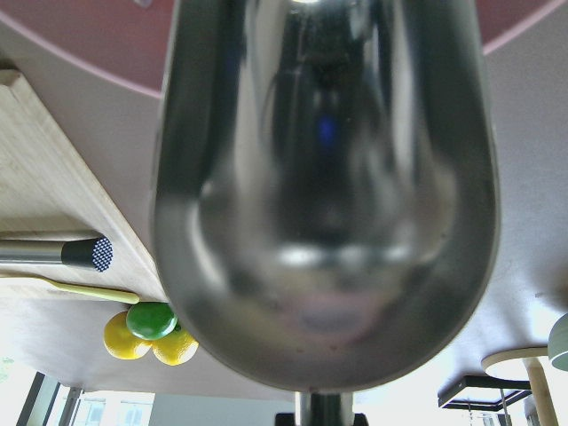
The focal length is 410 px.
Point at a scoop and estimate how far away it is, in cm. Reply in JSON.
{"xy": [326, 222], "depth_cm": 8.8}
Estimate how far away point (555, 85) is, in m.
0.238
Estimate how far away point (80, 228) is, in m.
0.375
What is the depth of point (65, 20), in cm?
13.4
